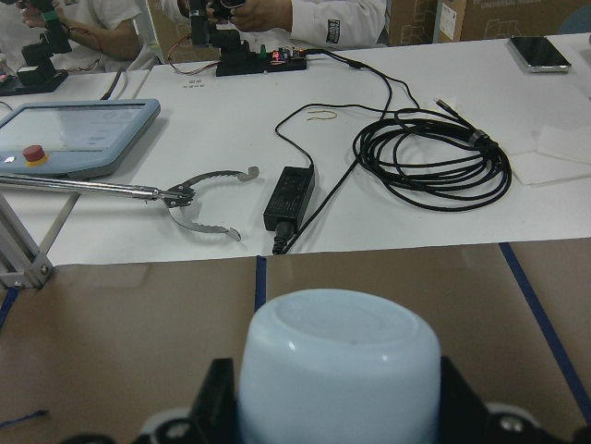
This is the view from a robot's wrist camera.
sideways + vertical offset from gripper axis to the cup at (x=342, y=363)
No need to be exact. Right by 0 inches and up by 1 inch.
